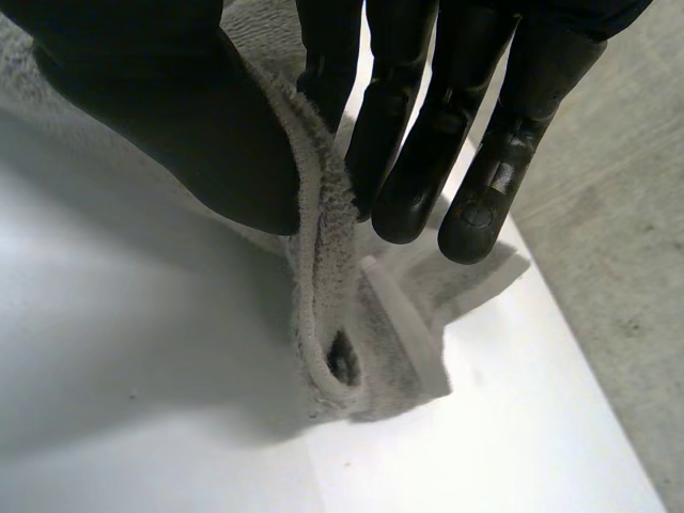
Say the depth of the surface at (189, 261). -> Somewhere near 209mm.
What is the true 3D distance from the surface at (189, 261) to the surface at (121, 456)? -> That's roughly 91mm.
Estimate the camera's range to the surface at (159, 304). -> About 188mm from the camera.
